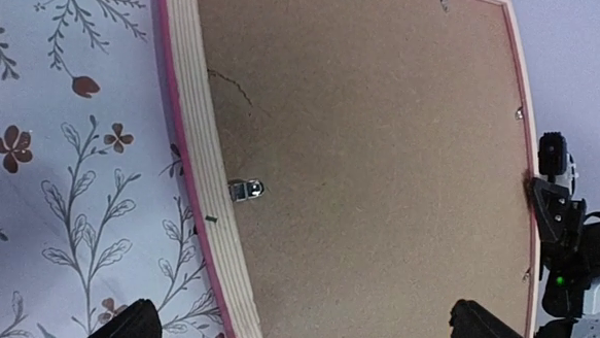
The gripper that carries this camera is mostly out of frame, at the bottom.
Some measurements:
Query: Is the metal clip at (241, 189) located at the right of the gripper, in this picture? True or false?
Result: False.
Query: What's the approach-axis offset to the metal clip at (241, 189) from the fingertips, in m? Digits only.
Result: 0.074
